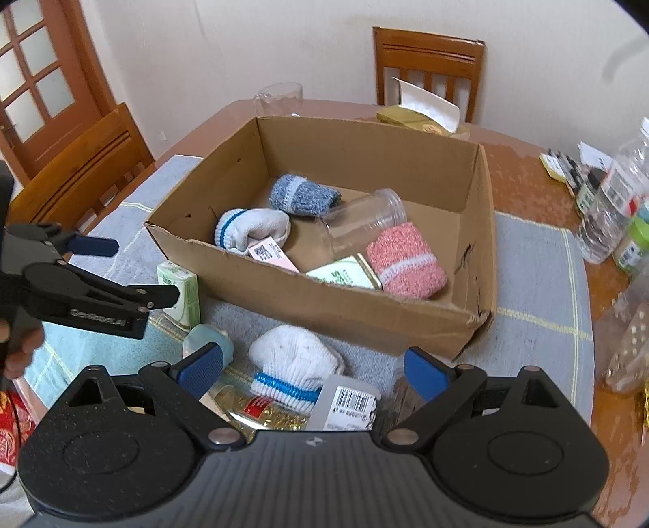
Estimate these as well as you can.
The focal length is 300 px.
Measured point to point, the surface at (x=212, y=239) and the surface at (x=223, y=30) are 121 cm apart.
Measured from the camera, the closer of the surface at (x=408, y=164) and the surface at (x=480, y=253) is the surface at (x=480, y=253).
Relative to the camera, the surface at (x=406, y=177) sits at a depth of 34 cm.
Of the surface at (x=416, y=479) and the surface at (x=212, y=239), the one with the larger depth is the surface at (x=212, y=239).
